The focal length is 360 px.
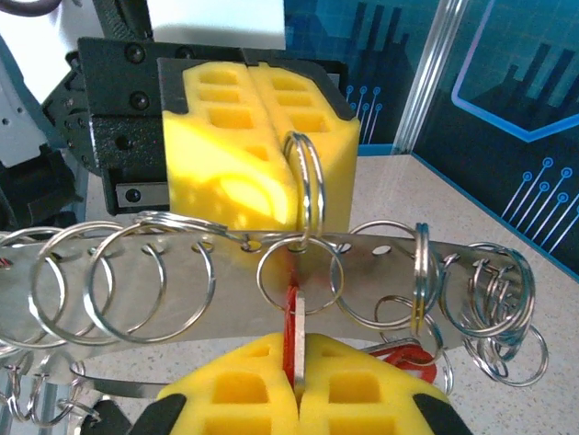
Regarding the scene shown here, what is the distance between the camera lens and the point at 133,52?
0.394 ft

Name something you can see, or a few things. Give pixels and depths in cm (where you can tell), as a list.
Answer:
- red-headed key (291, 330)
- small split ring (264, 281)
- keyring (320, 185)
- perforated metal strip (382, 250): 8.4 cm

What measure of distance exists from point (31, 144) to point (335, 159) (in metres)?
0.364

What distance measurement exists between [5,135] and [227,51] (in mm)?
300

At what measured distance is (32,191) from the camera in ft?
1.128

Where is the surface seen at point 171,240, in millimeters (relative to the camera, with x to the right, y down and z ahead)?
(-26, 5, 79)

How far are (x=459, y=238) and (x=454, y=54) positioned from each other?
44.6cm

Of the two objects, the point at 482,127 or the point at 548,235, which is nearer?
the point at 548,235

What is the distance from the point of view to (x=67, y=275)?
0.278 feet

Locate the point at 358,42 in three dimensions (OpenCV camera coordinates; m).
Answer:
(0.147, -0.370, 0.759)

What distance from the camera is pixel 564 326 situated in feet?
1.577

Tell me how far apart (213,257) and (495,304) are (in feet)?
0.242

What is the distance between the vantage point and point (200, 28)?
0.127 m

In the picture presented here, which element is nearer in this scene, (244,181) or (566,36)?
(244,181)

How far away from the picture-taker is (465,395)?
0.374 m

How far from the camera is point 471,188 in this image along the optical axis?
78.8 cm

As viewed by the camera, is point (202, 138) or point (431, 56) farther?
point (431, 56)

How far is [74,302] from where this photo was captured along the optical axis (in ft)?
0.286
